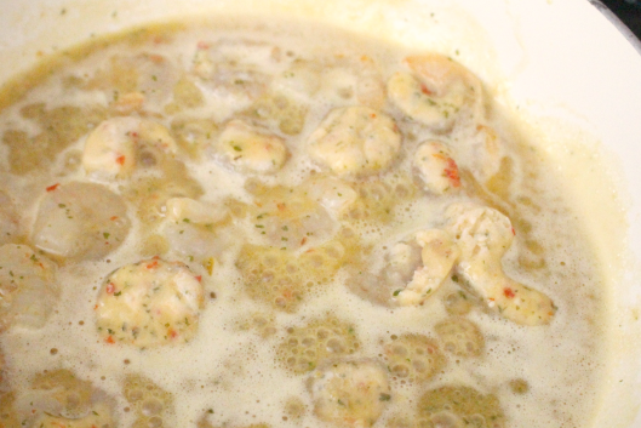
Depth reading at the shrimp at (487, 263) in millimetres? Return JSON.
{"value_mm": 446}
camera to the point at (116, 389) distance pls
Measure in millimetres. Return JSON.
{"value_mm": 421}
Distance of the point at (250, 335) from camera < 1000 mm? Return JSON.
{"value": true}
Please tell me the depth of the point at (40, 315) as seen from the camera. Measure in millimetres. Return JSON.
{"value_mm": 432}
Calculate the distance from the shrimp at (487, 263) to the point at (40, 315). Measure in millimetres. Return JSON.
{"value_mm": 155}
